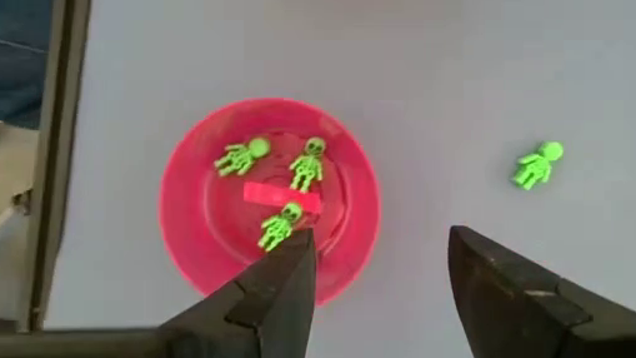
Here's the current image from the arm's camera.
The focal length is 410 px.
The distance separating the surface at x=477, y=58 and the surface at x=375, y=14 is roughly 7.1 cm.
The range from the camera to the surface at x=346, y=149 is 22.9 cm.
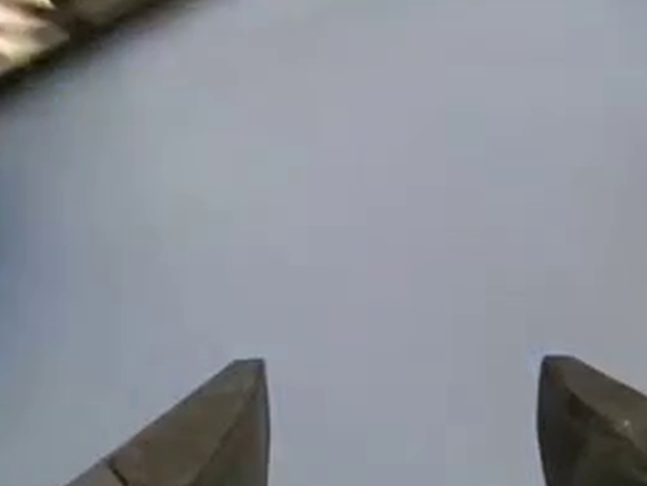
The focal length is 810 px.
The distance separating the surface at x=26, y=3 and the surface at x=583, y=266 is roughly 32.9 cm.
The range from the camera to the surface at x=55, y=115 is 43.4 cm.
